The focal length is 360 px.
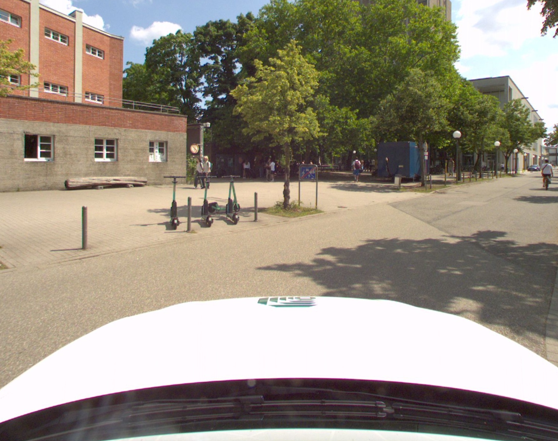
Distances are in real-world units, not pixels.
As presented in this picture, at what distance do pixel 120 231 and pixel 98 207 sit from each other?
444 centimetres

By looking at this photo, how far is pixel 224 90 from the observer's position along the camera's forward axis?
33630 mm

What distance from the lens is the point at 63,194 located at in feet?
49.5

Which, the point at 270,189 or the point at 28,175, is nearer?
the point at 28,175

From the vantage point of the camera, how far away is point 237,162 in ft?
113

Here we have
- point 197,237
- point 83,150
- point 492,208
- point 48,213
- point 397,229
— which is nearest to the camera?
point 197,237

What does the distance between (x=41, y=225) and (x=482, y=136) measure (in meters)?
38.2

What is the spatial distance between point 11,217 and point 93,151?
864 centimetres

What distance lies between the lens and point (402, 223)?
9.82 m

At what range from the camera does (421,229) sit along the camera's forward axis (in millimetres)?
8950

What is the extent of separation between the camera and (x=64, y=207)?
11.7 metres

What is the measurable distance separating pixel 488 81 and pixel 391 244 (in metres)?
79.1

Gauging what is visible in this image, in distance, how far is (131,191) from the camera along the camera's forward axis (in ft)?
56.2

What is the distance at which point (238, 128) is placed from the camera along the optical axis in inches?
1337

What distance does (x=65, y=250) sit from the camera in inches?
262

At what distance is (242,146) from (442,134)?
54.8 ft

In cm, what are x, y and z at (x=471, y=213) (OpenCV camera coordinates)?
(632, -28, 1176)

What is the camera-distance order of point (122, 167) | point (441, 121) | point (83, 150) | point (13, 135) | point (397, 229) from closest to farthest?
point (397, 229)
point (13, 135)
point (83, 150)
point (122, 167)
point (441, 121)

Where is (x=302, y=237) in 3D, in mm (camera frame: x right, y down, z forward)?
(513, 323, 7954)

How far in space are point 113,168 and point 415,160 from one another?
20363mm

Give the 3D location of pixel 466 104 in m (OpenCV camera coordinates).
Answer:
(15.20, -9.28, 27.57)

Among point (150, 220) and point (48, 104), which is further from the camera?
point (48, 104)
